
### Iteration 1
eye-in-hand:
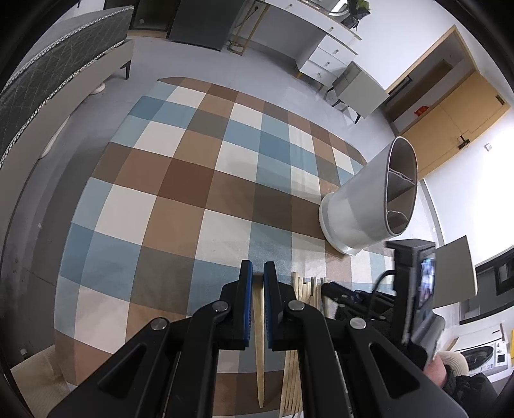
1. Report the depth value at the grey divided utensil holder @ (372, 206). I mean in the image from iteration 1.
21cm

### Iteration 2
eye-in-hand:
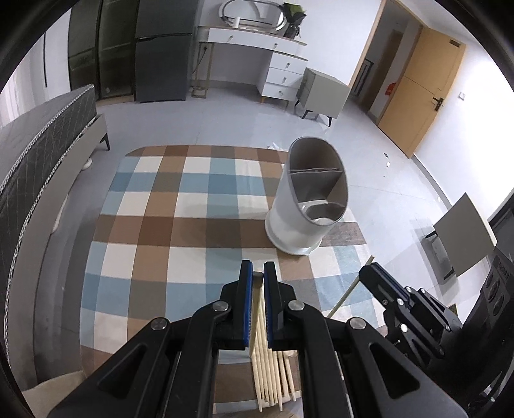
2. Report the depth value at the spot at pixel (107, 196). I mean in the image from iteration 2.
34cm

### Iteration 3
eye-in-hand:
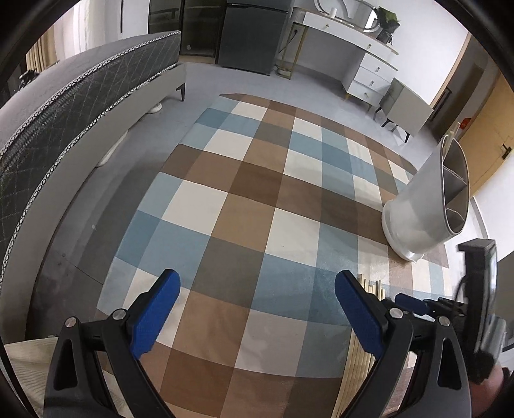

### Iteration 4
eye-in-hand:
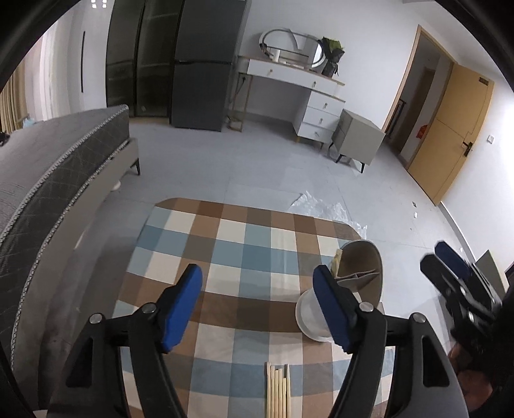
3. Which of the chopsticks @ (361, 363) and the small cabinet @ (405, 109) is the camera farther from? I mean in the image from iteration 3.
the small cabinet
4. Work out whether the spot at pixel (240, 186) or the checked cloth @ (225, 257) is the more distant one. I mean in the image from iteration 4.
the spot at pixel (240, 186)
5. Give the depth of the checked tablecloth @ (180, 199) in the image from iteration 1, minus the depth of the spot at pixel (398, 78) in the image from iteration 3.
-102cm
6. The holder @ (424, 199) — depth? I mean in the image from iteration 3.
18cm
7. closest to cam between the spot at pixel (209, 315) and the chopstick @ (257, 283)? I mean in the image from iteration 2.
the spot at pixel (209, 315)
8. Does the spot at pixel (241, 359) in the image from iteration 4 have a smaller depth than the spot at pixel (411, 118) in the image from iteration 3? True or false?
true
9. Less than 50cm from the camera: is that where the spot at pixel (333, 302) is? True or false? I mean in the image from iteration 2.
true
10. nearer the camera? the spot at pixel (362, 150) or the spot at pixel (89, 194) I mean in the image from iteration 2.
the spot at pixel (89, 194)
